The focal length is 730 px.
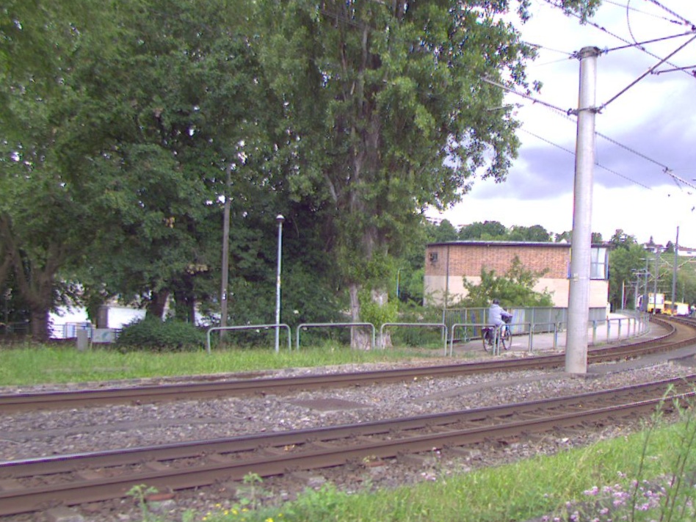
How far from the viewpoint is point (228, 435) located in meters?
7.39

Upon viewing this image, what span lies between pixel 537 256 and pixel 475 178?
33.3 metres

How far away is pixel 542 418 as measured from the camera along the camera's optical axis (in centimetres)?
1016

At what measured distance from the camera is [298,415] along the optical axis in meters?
9.50

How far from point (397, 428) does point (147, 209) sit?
1768cm

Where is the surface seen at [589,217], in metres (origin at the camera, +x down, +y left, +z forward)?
(-0.85, -4.98, 15.02)

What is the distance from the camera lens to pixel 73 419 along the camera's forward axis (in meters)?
8.54

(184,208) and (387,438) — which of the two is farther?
(184,208)

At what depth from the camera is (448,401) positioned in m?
11.1

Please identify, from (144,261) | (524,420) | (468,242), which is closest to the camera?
(524,420)

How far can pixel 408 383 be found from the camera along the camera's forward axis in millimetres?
12562

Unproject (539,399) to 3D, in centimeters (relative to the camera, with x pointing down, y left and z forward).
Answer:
(204, -296, 1097)

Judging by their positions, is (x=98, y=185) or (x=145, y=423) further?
(x=98, y=185)

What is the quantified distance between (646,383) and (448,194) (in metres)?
9.90

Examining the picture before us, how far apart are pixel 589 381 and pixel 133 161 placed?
13.7 meters

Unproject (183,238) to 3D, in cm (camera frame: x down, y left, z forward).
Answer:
(-63, 492, 2224)

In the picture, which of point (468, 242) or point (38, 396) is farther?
point (468, 242)

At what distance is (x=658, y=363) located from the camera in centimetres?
1811

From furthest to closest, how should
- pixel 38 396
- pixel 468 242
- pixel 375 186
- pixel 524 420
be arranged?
pixel 468 242
pixel 375 186
pixel 38 396
pixel 524 420

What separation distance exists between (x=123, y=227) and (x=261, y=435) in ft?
56.8

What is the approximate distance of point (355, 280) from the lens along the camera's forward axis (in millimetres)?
21958

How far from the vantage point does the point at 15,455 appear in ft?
22.8

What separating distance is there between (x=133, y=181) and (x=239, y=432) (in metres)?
16.1
